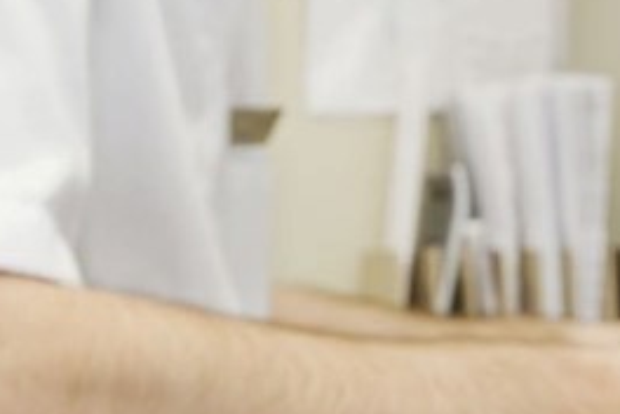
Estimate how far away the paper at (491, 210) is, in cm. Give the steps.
Opposite edges: (484, 83), (498, 306)
Actual span: about 20.6 cm
Span in pixels = sqrt((498 - 484)^2 + (306 - 83)^2) = 223 px
Focal length: about 1520 px
Distance = focal length * actual span / span in pixels = 1520 * 20.6 / 223 = 140.4 cm
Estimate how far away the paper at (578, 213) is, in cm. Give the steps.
Opposite edges: (581, 74), (581, 322)
Actual span: about 22.6 cm
Span in pixels = 322 - 74 = 248 px
Distance = focal length * actual span / span in pixels = 1520 * 22.6 / 248 = 138.5 cm
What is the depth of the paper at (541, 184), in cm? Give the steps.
Opposite edges: (526, 78), (545, 318)
Actual span: about 21.9 cm
Span in pixels = sqrt((545 - 526)^2 + (318 - 78)^2) = 241 px
Distance = focal length * actual span / span in pixels = 1520 * 21.9 / 241 = 138.1 cm
